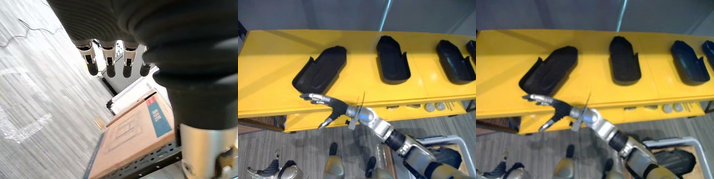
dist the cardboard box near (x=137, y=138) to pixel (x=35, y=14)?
About 1.674 m.

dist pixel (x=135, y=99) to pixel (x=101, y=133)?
About 0.448 m.

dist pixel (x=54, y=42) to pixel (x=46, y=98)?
About 0.791 m.

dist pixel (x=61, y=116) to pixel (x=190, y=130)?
About 0.898 m.

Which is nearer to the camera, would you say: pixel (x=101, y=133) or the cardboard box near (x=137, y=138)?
The cardboard box near (x=137, y=138).

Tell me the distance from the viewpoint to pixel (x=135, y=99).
About 1.061 m.

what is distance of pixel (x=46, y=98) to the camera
About 0.793 m.

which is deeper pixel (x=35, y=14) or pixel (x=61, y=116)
Pixel (x=35, y=14).

